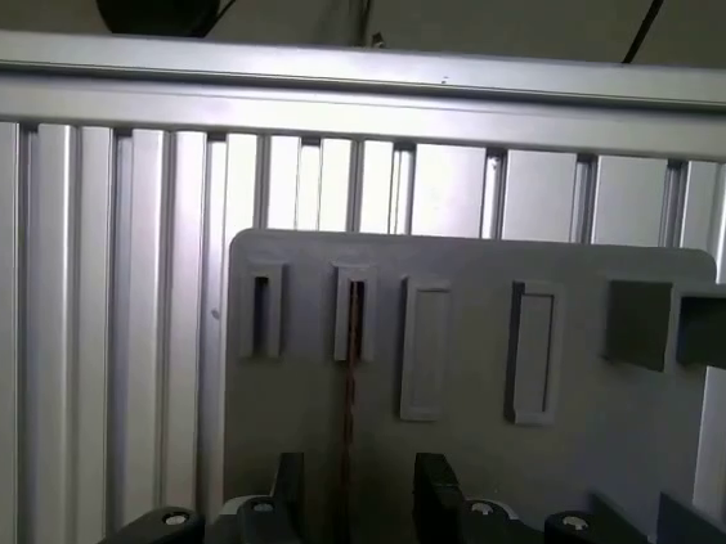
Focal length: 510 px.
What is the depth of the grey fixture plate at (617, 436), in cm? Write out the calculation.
Real size ≈ 20.6 cm
Edge pixels: (226, 411), (697, 432)
Size in the image = sqrt((697 - 226)^2 + (432 - 411)^2) = 471 px
Depth = focal length * real size / size in the image = 510 * 20.6 / 471 = 22.3 cm
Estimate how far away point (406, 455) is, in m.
0.216
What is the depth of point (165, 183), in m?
0.215
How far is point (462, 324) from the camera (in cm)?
21.1
